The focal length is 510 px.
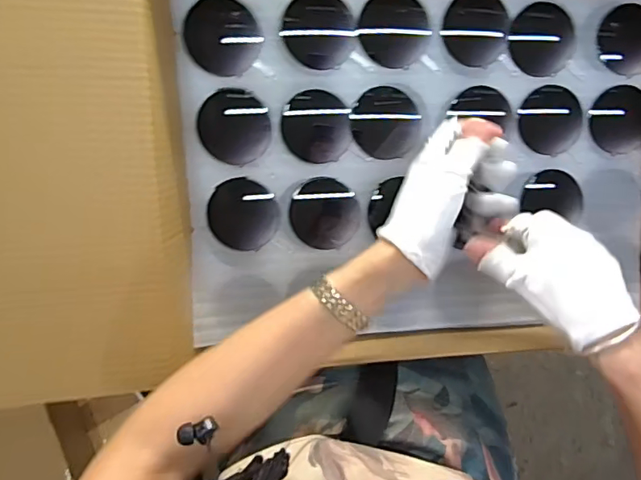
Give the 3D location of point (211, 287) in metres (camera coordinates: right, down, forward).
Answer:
(-0.096, 0.043, 0.481)

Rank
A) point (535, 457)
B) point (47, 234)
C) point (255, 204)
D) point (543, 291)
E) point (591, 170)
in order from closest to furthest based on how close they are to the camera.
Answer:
point (543, 291) → point (47, 234) → point (591, 170) → point (255, 204) → point (535, 457)

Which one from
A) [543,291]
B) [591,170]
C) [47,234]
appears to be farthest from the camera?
[591,170]

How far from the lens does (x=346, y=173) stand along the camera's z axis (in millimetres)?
465

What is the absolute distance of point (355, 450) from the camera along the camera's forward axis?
0.289 meters

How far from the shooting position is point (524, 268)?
0.368 meters

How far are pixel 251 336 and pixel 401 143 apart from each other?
8.98 inches

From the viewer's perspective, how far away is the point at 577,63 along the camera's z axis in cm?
45.0

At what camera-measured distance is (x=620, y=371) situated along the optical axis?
32.2 centimetres

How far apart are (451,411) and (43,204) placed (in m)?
0.356

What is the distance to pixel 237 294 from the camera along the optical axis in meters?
0.489

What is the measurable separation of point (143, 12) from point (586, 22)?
37.9 cm

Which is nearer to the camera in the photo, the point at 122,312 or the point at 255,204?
the point at 122,312

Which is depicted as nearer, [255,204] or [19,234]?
[19,234]

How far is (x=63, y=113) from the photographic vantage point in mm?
379

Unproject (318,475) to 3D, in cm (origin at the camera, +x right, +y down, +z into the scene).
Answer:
(0.0, 11.9, 26.2)

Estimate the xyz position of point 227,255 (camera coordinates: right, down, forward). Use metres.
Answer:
(-0.083, 0.014, 0.486)

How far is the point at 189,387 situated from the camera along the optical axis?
1.167 ft

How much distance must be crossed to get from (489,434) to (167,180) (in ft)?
1.134

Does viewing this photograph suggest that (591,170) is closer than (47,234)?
No

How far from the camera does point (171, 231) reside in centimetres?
41.0

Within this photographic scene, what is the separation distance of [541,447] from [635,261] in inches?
44.52

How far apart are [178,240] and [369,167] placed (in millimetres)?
176
